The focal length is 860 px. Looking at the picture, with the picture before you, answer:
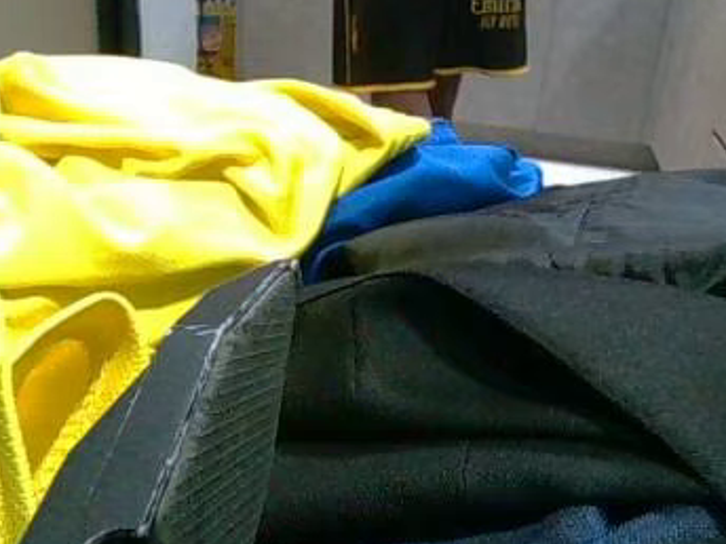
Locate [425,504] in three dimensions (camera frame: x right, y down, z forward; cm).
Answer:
(0.8, 2.8, 10.8)

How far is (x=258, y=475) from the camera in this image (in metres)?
0.093

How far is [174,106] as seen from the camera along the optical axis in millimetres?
279

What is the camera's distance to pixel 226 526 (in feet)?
0.275

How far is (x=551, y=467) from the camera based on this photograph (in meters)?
0.102

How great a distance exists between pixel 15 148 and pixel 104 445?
0.624 feet

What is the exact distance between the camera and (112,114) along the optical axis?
26.4 cm

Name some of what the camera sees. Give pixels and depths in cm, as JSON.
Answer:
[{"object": "yellow garment", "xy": [15, 226], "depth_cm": 22.8}, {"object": "folded grey garment", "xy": [651, 376], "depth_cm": 10.5}]

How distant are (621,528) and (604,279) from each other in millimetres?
34

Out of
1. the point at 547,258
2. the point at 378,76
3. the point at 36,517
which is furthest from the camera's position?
the point at 378,76

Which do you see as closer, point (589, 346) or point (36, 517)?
point (36, 517)

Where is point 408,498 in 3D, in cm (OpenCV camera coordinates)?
(0.6, 2.7, 10.9)

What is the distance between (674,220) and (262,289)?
0.092m

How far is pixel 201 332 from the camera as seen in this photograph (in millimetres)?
92

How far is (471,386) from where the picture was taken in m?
0.114

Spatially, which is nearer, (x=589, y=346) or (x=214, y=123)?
(x=589, y=346)

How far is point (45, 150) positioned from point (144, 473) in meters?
0.199

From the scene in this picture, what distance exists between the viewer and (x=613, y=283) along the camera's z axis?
115 millimetres
